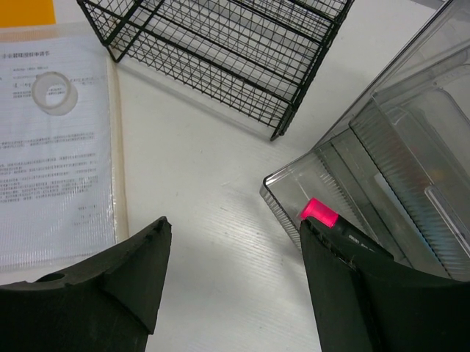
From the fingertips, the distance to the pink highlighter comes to 17 cm.
